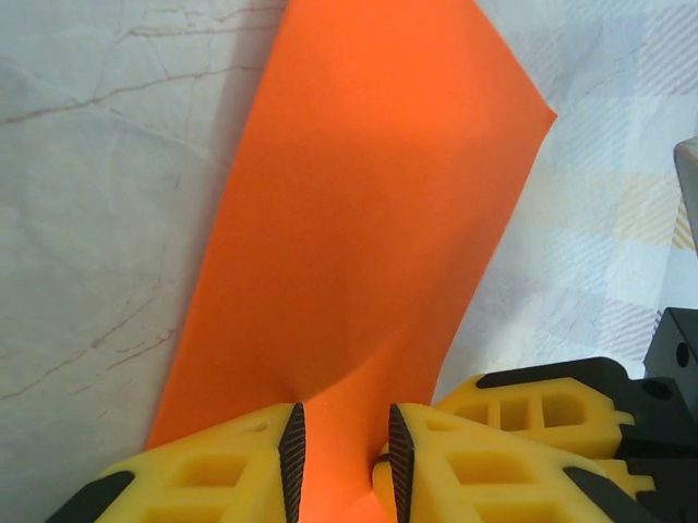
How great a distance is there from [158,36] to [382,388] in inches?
3.71

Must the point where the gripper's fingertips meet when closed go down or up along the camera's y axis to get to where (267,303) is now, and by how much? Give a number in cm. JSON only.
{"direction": "up", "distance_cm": 2.7}

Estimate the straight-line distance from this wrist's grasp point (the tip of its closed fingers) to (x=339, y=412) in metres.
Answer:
0.013

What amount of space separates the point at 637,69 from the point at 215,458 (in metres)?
0.280

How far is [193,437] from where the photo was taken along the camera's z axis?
0.237 feet

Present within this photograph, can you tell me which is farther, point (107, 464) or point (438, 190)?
point (438, 190)

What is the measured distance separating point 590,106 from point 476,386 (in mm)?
145

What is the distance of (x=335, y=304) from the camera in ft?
0.316

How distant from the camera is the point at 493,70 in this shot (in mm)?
120

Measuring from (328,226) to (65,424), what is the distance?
56mm

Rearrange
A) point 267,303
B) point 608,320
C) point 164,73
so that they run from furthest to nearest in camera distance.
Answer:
point 608,320 → point 267,303 → point 164,73

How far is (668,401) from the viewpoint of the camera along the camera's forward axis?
0.102 metres

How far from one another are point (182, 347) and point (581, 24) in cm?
18.7

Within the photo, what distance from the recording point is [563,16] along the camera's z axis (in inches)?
6.02

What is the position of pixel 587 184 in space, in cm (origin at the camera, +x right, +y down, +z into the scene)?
(12.1, -3.9, 21.1)

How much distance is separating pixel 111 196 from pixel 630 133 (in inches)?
11.24

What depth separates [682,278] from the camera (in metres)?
0.526

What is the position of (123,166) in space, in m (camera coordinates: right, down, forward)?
(-0.031, -0.014, 0.060)

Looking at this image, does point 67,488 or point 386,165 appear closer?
point 67,488

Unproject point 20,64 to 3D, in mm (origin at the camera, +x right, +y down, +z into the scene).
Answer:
(-38, -24, 50)

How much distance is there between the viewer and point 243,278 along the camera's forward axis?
0.256ft

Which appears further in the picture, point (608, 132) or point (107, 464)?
point (608, 132)

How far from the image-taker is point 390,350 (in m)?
0.115

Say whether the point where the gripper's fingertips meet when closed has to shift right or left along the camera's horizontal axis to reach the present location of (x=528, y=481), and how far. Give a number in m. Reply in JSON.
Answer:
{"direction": "right", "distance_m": 0.026}

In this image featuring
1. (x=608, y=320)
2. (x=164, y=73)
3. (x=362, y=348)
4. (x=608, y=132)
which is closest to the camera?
(x=164, y=73)

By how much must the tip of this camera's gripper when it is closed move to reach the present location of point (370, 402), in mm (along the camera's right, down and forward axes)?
(7, 2, 21)

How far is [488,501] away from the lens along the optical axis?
56 millimetres
